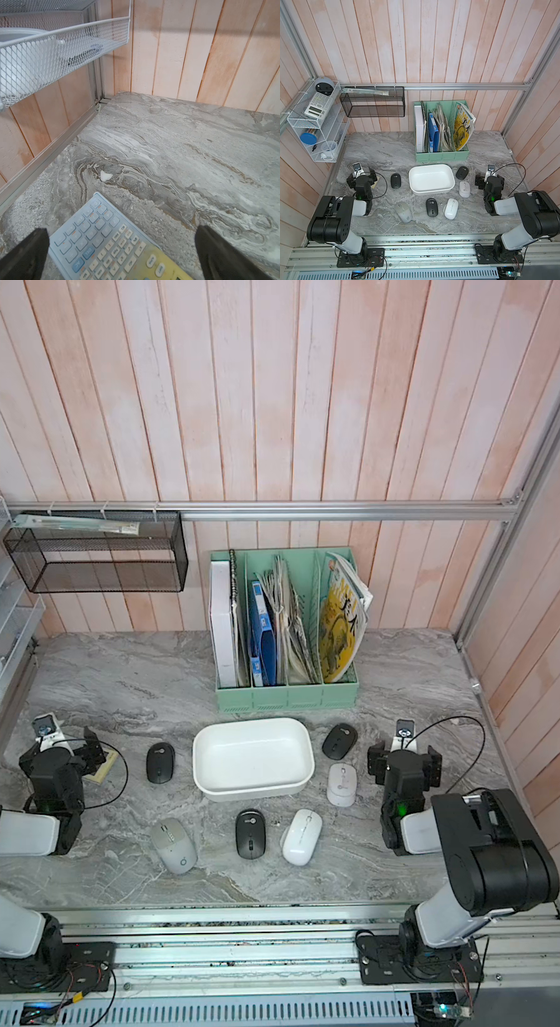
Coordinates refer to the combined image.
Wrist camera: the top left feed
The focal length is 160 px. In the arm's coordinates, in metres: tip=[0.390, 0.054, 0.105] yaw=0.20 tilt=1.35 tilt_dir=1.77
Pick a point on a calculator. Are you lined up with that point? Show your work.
Calculator: pixel (110, 244)
Where the gripper would land, going straight down: (123, 272)
Offset right in the image ≈ -0.014 m
Offset up in the image ≈ 0.022 m
Image right, in the arm's axes = (cos(yaw), sin(yaw)) = (cos(0.20), sin(0.20)) = (0.980, 0.199)
Image up, in the arm's axes = (-sin(yaw), cos(yaw)) = (-0.199, 0.980)
Move = offset right × image right + offset up × image up = -0.014 × (0.980, 0.199) + 0.022 × (-0.199, 0.980) = (-0.018, 0.019) m
Goal = tip + move = (0.390, 0.054) + (-0.018, 0.019) = (0.372, 0.073) m
Distance to move = √((-0.018)² + 0.019²) = 0.026 m
Lined up (within 0.02 m)? 0.026 ≥ 0.02, so no
